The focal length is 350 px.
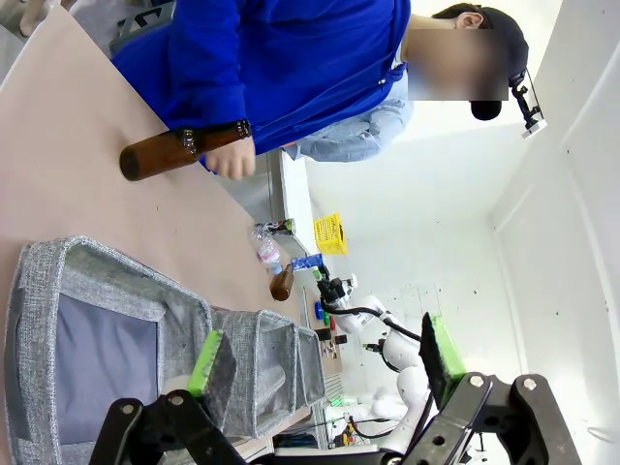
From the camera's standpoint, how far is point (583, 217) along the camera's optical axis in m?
1.79

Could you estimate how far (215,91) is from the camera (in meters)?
0.51

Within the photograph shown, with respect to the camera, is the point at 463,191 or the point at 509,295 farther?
the point at 509,295

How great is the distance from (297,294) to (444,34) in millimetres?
1011

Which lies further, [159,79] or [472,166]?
[472,166]

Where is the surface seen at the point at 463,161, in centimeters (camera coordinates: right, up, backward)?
(120.8, 61.0, -256.4)

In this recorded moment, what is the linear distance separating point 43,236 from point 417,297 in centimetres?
377.8

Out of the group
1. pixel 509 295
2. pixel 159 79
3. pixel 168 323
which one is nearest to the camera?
pixel 168 323

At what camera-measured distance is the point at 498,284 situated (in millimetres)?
3430

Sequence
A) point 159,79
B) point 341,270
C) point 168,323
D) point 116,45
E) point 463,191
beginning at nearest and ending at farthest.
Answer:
1. point 168,323
2. point 159,79
3. point 116,45
4. point 463,191
5. point 341,270

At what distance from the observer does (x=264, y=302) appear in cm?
94.2

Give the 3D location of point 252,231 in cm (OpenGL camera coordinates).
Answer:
(-16.3, 2.0, -96.4)

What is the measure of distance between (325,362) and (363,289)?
1.75m

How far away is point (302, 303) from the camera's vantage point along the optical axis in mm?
1979

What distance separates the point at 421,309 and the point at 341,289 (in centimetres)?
261.5

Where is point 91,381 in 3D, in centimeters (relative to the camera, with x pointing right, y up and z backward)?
(-24.0, -15.6, -30.8)

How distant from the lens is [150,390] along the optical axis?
0.40m

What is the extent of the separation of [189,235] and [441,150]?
7.470 feet

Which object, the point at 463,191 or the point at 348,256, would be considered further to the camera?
the point at 348,256

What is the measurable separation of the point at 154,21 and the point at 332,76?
169.1 cm

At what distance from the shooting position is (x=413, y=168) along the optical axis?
105.40 inches

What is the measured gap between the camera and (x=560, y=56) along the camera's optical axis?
1.53 m

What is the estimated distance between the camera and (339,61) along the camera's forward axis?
0.58 m
